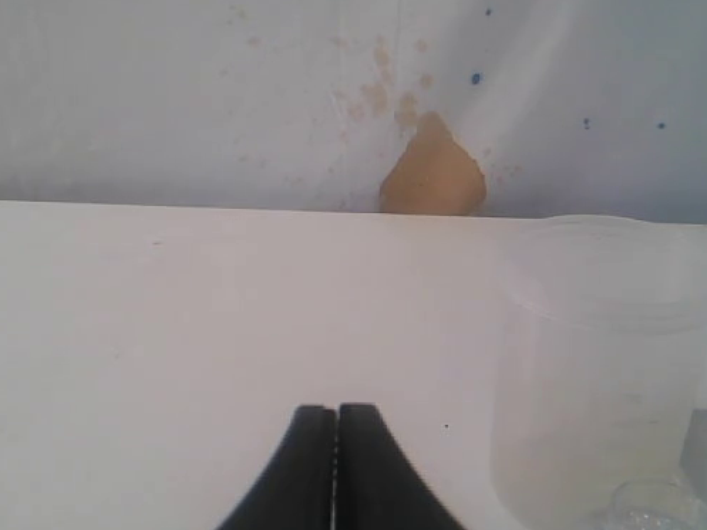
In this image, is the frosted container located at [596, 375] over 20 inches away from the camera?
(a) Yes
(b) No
(b) No
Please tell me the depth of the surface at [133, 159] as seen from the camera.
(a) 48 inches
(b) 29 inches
(b) 29 inches
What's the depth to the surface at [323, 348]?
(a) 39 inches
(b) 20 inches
(b) 20 inches
